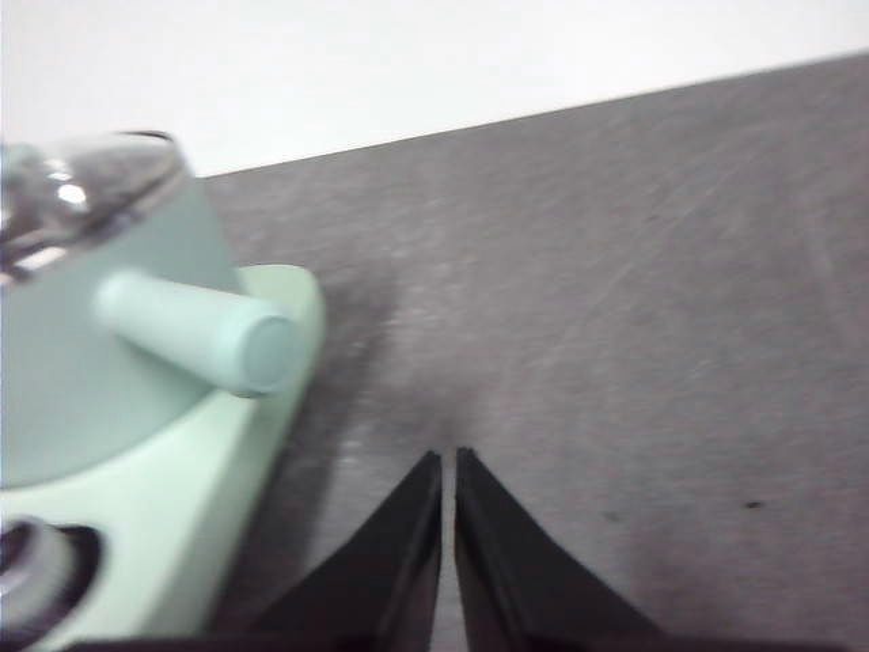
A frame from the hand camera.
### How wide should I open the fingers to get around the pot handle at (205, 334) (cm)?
2.8 centimeters

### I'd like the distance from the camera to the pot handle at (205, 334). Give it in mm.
187 millimeters

